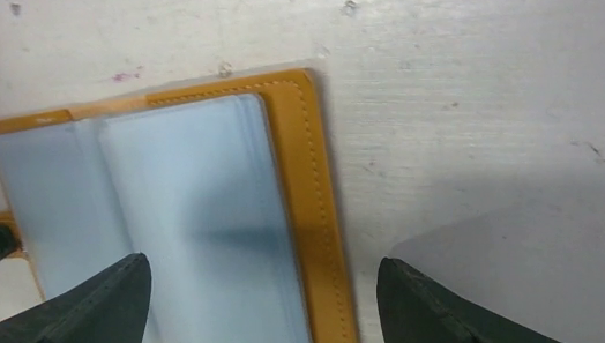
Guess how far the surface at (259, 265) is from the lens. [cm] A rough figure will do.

17 cm

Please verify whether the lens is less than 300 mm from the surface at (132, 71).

Yes

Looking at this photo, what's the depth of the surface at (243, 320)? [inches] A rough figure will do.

7 in

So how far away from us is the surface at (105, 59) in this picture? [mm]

175 mm

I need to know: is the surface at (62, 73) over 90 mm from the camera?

Yes

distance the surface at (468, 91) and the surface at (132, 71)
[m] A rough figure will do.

0.11 m

